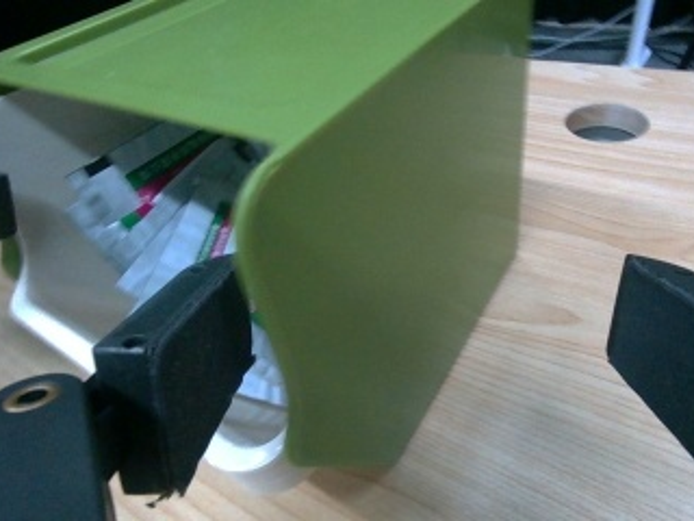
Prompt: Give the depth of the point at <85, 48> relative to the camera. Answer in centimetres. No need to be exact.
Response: 16 centimetres

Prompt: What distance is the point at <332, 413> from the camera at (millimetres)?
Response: 115 millimetres

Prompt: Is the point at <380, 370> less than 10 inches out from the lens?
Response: yes

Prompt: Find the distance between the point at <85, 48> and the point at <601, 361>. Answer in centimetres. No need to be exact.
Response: 21 centimetres

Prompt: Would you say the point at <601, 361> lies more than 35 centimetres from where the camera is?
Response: no

